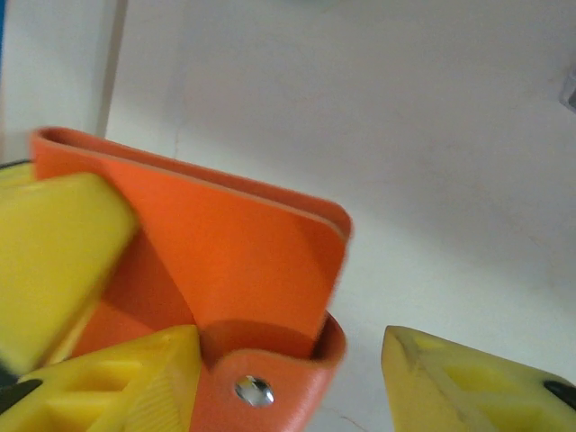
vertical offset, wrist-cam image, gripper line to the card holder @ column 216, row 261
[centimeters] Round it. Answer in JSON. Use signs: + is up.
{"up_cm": 3}

